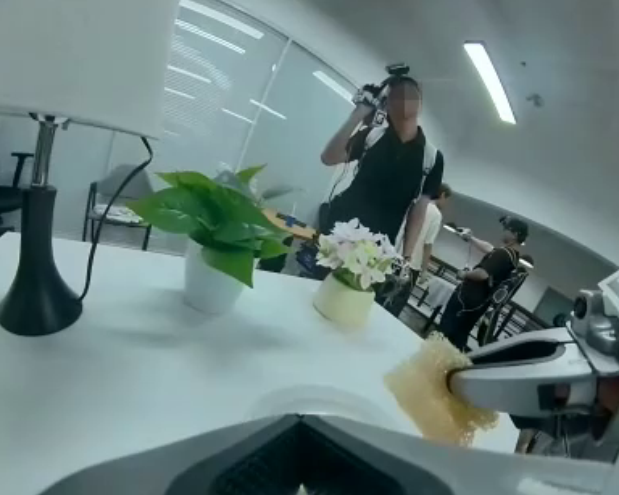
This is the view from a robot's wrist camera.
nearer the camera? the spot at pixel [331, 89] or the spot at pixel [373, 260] The spot at pixel [373, 260]
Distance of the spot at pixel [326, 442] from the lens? Approximately 7.2 cm
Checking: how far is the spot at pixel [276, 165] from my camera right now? Approximately 237.5 cm
